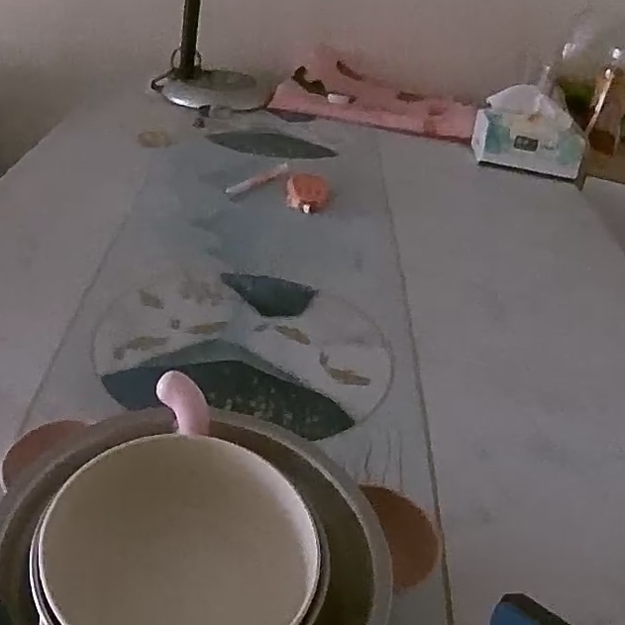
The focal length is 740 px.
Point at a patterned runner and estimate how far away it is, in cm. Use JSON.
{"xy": [260, 318], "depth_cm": 65.7}
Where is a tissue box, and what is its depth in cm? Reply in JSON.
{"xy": [528, 136], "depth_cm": 100.3}
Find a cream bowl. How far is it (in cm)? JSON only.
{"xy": [179, 560], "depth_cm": 30.3}
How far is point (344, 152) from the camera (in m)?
1.019
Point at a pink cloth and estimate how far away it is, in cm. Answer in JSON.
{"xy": [380, 100], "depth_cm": 124.6}
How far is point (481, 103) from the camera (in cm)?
132.3
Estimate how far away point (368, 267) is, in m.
0.749
